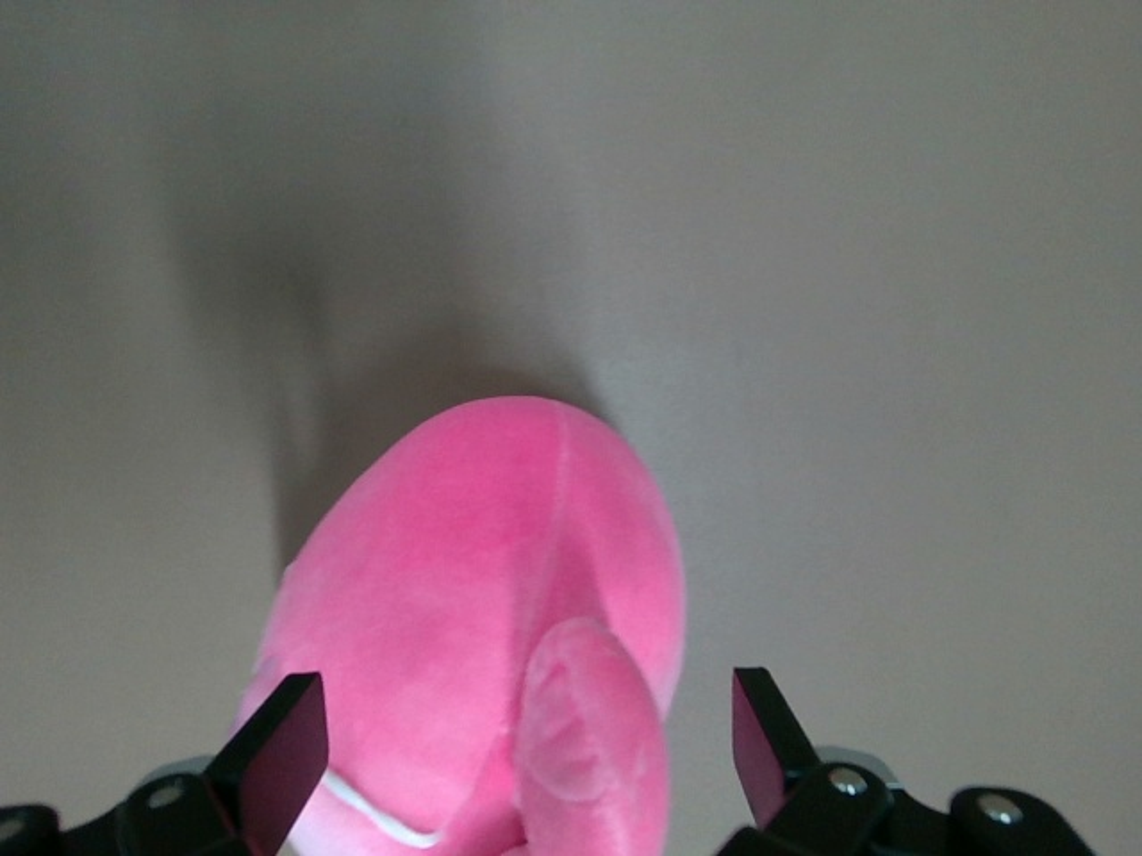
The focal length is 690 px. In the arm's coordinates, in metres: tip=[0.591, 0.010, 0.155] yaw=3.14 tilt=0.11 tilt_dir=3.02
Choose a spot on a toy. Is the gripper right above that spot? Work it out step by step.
Toy: pixel (475, 609)
Going straight down, the gripper lands at: (529, 682)
Offset right in the picture ≈ -0.013 m
Offset up in the picture ≈ 0.011 m
Picture right, in the arm's axes = (cos(yaw), sin(yaw)) = (cos(3.14), sin(3.14)) = (-1.000, 0.002)
Picture up, in the arm's axes = (-sin(yaw), cos(yaw)) = (-0.002, -1.000)
Move = offset right × picture right + offset up × picture up = -0.013 × (-1.000, 0.002) + 0.011 × (-0.002, -1.000) = (0.013, -0.011) m
New position = tip + move = (0.591, 0.010) + (0.013, -0.011) = (0.604, -0.001) m
Length of the move = √(0.013² + (-0.011)²) = 0.017 m
Lined up (within 0.02 m)? 0.017 < 0.02, so yes
